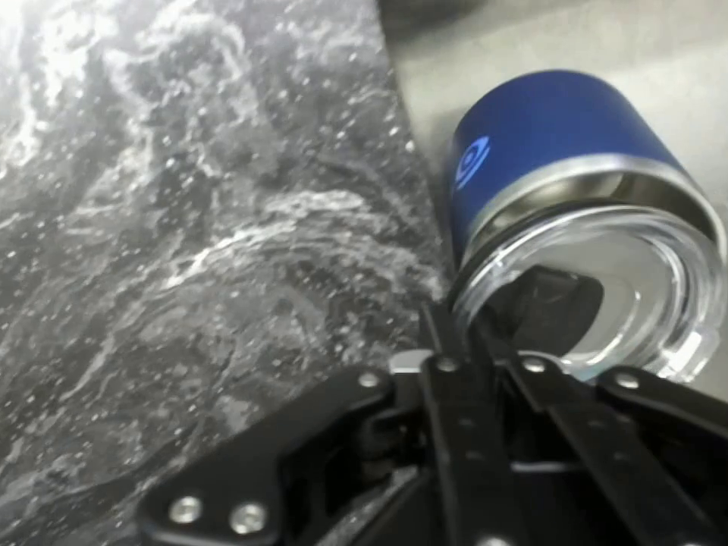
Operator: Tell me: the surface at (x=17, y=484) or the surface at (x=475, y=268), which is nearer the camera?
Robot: the surface at (x=475, y=268)
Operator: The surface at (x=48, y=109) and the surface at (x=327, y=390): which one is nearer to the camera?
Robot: the surface at (x=327, y=390)
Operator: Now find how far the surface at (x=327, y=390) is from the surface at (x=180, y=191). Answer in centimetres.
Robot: roughly 10.8cm
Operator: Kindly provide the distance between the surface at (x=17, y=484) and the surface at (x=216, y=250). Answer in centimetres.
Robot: roughly 12.2cm
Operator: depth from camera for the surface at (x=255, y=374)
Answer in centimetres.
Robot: roughly 20.4cm
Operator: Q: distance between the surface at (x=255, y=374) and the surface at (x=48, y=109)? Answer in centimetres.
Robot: roughly 11.4cm
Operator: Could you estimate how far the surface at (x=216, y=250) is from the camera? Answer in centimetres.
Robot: roughly 19.6cm
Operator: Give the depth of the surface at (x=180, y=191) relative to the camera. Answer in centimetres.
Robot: roughly 19.2cm
